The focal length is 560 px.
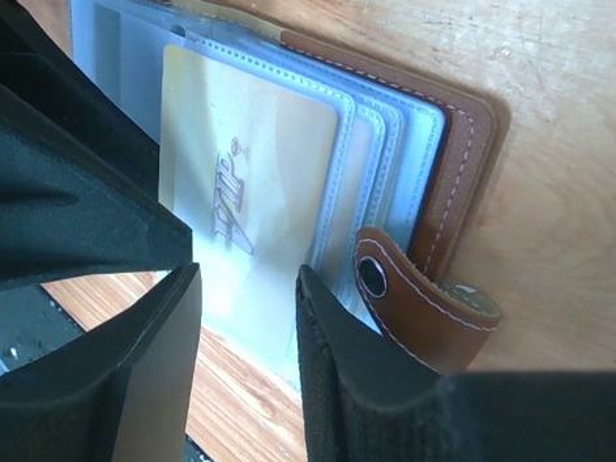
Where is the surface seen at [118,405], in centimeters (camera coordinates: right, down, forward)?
(-2.4, 2.2, 6.9)

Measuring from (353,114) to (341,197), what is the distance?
0.067 feet

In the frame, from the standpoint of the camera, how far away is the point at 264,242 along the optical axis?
154 millimetres

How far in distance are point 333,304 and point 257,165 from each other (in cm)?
4.9

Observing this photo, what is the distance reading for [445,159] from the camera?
0.410ft

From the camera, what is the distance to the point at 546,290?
0.12 m

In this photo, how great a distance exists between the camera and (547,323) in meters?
0.12

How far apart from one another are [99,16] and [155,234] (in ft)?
0.26

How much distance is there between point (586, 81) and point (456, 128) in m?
0.03

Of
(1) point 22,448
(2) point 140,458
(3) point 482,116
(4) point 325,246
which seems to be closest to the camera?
(1) point 22,448

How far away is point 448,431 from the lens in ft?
0.12

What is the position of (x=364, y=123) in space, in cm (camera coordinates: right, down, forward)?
(1.2, -2.4, 12.3)

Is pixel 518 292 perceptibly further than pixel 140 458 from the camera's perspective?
Yes

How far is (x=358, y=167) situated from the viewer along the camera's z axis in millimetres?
128

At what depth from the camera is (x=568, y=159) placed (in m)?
0.11

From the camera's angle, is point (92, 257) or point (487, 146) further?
point (92, 257)

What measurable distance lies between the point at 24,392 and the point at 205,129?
0.327 ft

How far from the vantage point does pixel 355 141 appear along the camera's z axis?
126 mm

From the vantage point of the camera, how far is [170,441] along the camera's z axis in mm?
106

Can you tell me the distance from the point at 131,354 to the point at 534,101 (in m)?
0.09

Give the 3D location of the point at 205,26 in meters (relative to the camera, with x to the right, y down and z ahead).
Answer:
(-0.028, -0.055, 0.147)

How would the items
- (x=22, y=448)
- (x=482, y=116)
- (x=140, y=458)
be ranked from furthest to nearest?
(x=482, y=116), (x=140, y=458), (x=22, y=448)

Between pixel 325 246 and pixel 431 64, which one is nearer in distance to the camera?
pixel 431 64
